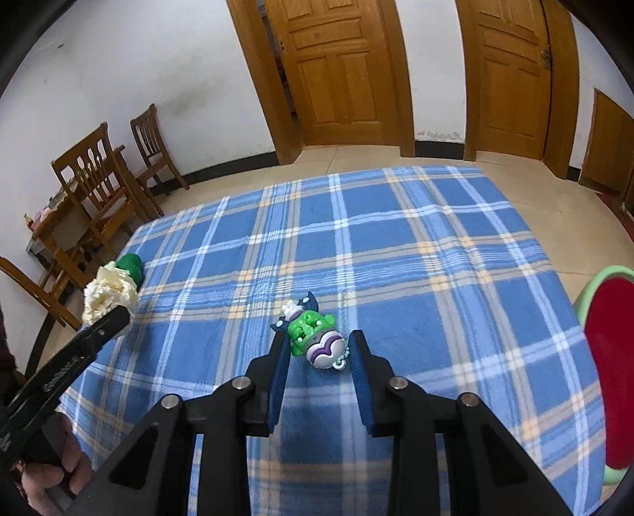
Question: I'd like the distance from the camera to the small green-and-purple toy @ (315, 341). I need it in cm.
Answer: 11.9 cm.

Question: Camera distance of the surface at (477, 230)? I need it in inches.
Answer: 7.1 in.

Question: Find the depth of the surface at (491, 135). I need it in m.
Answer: 1.243 m.

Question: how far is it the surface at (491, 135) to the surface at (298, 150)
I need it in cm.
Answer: 154.5 cm.

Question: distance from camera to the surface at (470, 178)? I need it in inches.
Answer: 9.3 in.

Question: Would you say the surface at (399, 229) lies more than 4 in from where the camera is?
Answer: Yes.

